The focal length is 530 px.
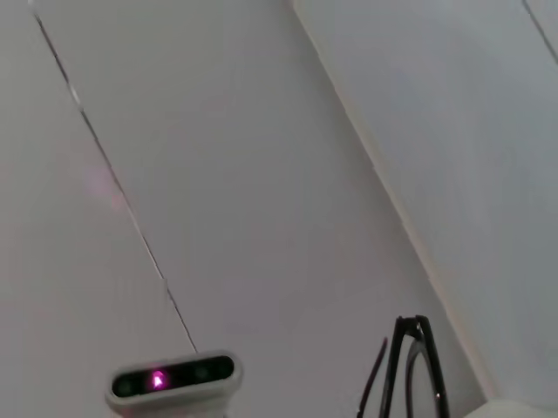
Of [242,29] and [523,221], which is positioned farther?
[242,29]

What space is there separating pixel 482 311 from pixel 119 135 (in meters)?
0.547

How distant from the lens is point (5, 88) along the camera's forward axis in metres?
0.704

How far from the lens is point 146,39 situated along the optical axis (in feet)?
2.460

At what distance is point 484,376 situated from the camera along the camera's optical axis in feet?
2.534

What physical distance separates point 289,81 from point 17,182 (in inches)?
15.58

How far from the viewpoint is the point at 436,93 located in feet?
1.968

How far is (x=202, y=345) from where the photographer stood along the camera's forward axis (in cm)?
70.4

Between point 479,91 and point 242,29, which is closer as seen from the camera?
point 479,91

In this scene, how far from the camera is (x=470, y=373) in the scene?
30.78 inches

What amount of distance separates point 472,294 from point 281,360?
275mm

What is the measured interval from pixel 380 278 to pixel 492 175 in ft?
0.801

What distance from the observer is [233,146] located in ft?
2.465

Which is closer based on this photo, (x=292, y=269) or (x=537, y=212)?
(x=537, y=212)

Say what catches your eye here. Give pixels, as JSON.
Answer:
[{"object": "glasses", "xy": [410, 370]}]

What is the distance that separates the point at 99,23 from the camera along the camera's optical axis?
2.430ft

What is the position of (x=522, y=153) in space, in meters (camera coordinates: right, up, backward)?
(0.242, 0.058, -0.543)

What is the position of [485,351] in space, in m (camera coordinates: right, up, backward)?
(0.280, -0.198, -0.745)
